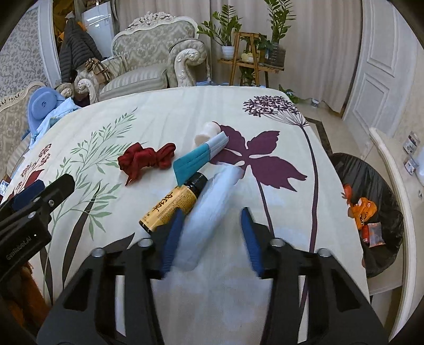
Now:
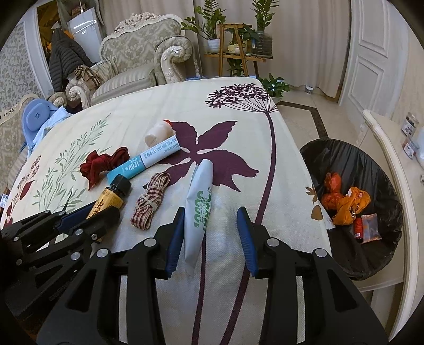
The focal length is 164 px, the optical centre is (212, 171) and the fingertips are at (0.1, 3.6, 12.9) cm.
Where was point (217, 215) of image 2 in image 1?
[282, 213]
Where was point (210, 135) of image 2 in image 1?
[259, 141]
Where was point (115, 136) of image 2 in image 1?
[151, 131]
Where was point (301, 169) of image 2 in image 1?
[336, 177]
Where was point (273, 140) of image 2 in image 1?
[311, 151]
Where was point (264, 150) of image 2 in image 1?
[307, 160]
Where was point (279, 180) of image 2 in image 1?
[322, 185]
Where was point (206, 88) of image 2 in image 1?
[240, 96]
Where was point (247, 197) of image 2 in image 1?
[303, 197]
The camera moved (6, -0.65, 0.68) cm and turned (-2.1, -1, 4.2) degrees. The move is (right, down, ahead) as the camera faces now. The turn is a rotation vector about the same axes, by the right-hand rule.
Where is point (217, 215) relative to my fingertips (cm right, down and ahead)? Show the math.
Same point in image 1: (282, 213)
Lens distortion: too large to triangulate
Depth by eye ≈ 12.2 cm
Right of the camera = (x - centre x) * depth / focal length = (217 - 212) * 12.2 / 164 = 0.4 cm
Down from the camera = (y - centre y) * depth / focal length = (215 - 171) * 12.2 / 164 = 3.3 cm
Offset = (right, down, depth) - fingertips = (0.4, 3.3, 12.2) - (0.1, 3.6, 12.9) = (0.3, -0.3, -0.7) cm
Between the fingers? yes
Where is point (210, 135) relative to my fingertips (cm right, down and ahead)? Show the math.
Same point in image 1: (259, 141)
Lens distortion: small
Corrected for the turn = (259, 141) rotated by (2.1, 1, -4.2) degrees = (260, 131)
Parallax in x = 260 - 210 = 50 px
Pixels from centre = 260 - 212 = 48 px
Depth = (focal length * move right - pixels from centre * move ahead) / parallax = (164 * 6 - 48 * 0.68) / 50 = (984 - 32.64) / 50 = 951.36 / 50 = 19.0 cm
Right of the camera = (x - centre x) * depth / focal length = (210 - 212) * 19.0 / 164 = -0.2 cm
Down from the camera = (y - centre y) * depth / focal length = (135 - 171) * 19.0 / 164 = -4.2 cm
Offset = (right, down, depth) - fingertips = (-0.2, -4.2, 19.0) - (0.1, 3.6, 12.9) = (-0.3, -7.8, 6.1) cm
Between the fingers? no
